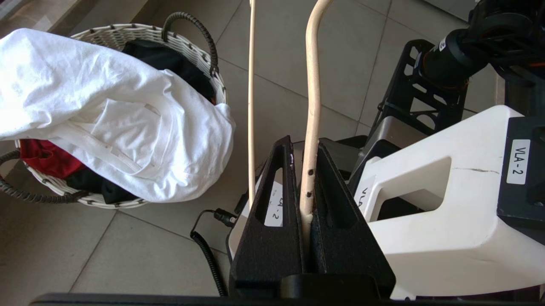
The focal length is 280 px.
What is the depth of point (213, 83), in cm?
58.6
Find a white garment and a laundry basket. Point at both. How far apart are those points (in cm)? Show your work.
White garment: at (116, 109), depth ~ 43.3 cm
Laundry basket: at (110, 36), depth ~ 55.5 cm
Offset across the image ~ 18.7 cm
Depth offset = 55.5 - 43.3 = 12.2 cm
Total distance = sqrt(offset across the image**2 + depth offset**2) = sqrt(18.7**2 + 12.2**2) = 22.3 cm
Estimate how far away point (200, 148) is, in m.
0.497
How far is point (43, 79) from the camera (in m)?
0.396
